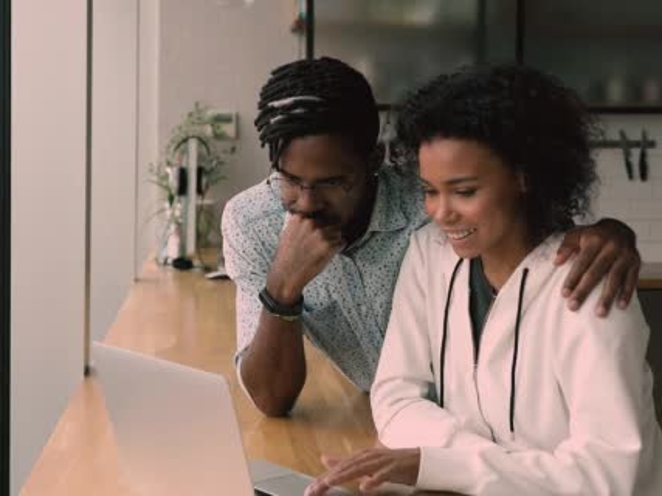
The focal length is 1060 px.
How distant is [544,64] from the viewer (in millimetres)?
4220

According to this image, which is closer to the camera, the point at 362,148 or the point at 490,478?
the point at 490,478

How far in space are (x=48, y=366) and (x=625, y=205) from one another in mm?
2862

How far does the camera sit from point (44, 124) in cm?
253

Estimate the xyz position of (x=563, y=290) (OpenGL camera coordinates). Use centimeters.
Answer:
(28, -5, -126)

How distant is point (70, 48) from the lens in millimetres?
2549

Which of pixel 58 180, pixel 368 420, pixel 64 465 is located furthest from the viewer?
pixel 58 180

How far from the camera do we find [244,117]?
14.4 ft

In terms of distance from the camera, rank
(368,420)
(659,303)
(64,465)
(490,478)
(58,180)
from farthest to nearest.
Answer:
(659,303), (58,180), (368,420), (64,465), (490,478)

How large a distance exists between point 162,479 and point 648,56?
3.53 meters

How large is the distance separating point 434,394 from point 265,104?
0.51 m

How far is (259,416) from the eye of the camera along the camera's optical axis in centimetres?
174

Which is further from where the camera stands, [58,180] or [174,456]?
[58,180]

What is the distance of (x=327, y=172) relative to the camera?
1.52 meters

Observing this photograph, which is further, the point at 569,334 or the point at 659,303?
the point at 659,303

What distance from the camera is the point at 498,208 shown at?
1.30 meters

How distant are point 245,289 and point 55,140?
917 mm

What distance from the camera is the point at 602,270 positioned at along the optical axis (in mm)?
1257

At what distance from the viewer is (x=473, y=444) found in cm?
126

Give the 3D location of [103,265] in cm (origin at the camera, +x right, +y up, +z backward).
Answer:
(-95, -7, -442)

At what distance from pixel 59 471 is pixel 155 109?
10.5 ft

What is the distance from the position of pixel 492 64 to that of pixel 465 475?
1.82 ft

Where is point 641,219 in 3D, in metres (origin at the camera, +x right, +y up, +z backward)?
(1.35, 0.13, -4.57)
